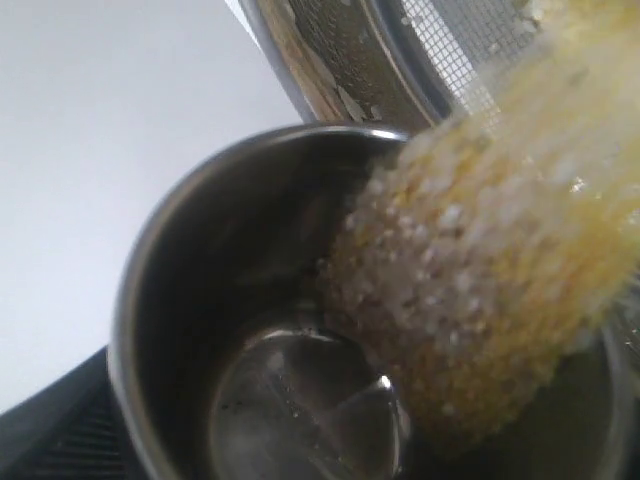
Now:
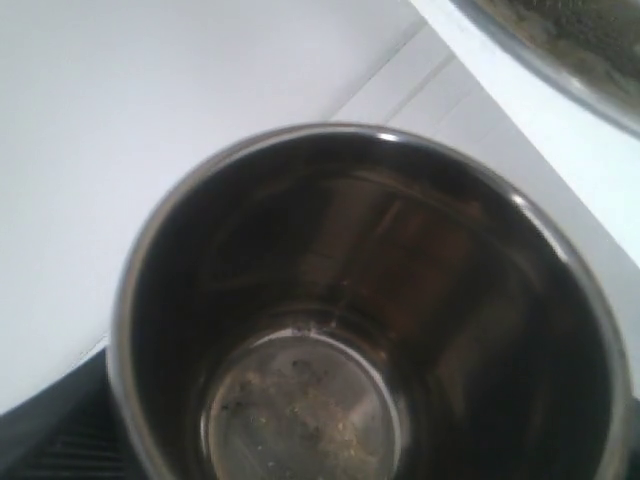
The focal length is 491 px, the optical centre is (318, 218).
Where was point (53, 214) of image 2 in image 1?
out of view
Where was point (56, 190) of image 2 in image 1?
out of view
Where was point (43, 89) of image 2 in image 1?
out of view
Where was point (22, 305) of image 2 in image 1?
out of view
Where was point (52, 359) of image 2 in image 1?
out of view
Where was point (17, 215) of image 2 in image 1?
out of view
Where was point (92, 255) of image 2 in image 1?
out of view
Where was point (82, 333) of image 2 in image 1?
out of view
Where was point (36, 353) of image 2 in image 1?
out of view
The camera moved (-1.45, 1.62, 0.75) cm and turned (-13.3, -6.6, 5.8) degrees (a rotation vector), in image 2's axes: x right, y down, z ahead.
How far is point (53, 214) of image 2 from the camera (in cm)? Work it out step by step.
Match in image 1: out of view, so can't triangulate
Depth: about 66.0 cm
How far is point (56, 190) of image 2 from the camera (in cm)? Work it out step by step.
Match in image 1: out of view, so can't triangulate
Depth: about 65.6 cm
